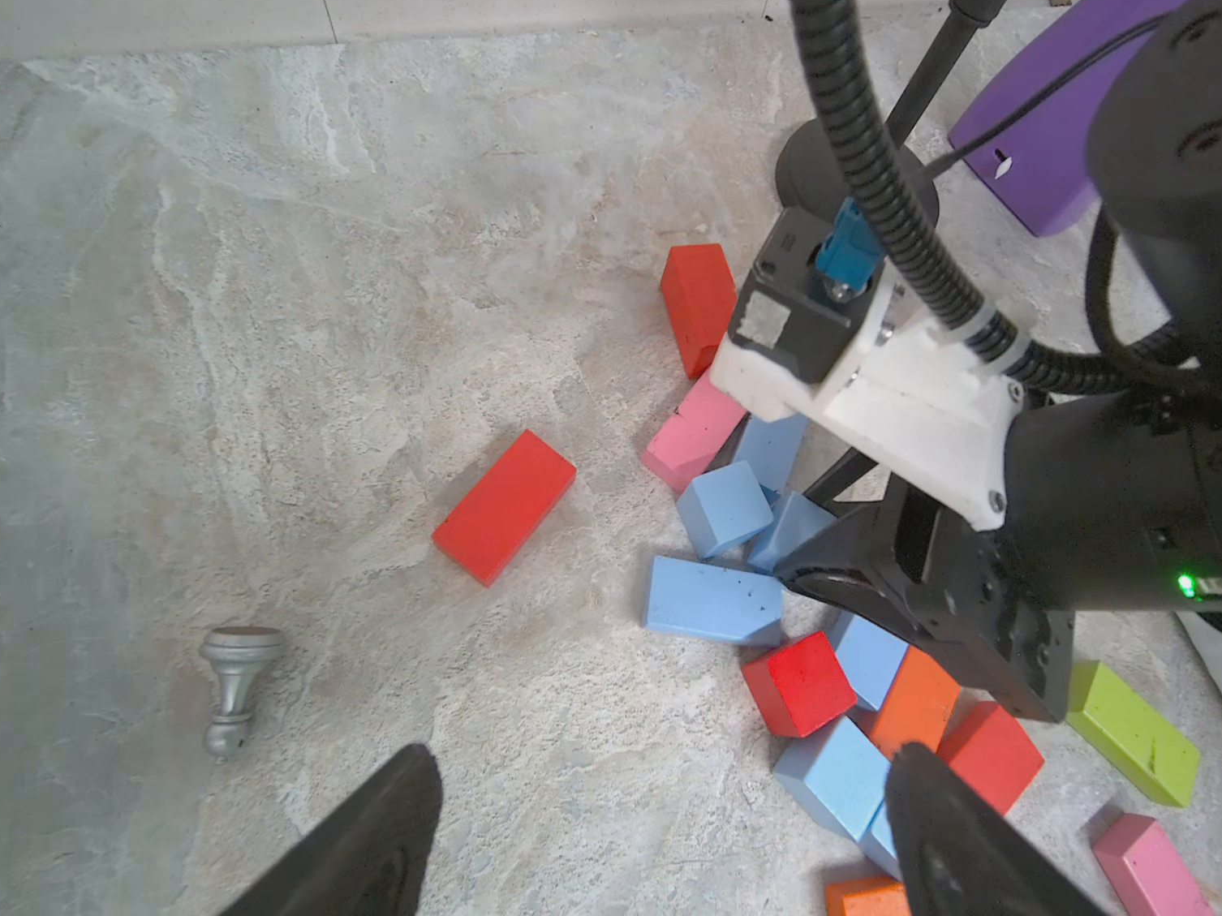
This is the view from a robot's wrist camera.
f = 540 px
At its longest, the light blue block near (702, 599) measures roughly 6 cm.
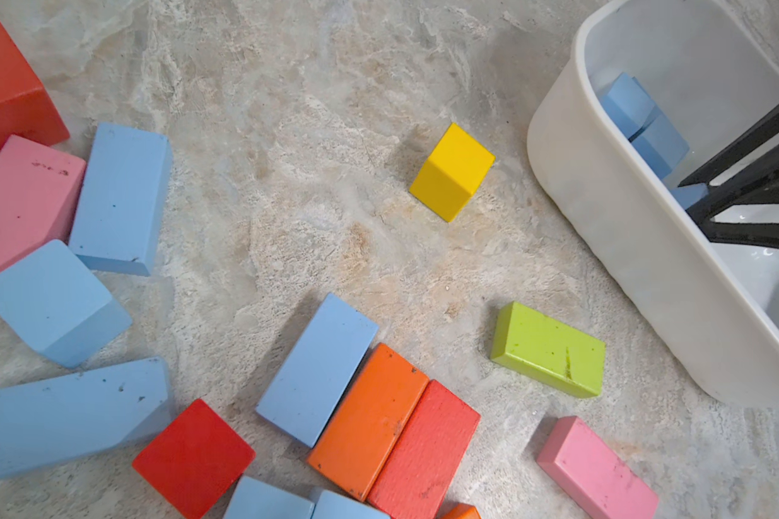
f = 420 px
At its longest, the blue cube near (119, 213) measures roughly 6 cm.
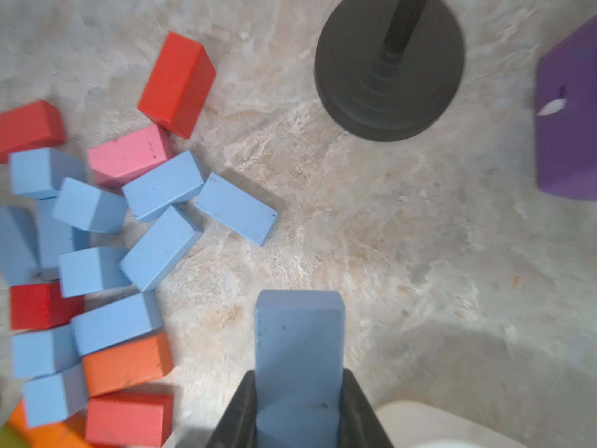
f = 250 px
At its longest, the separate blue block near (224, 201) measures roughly 6 cm.
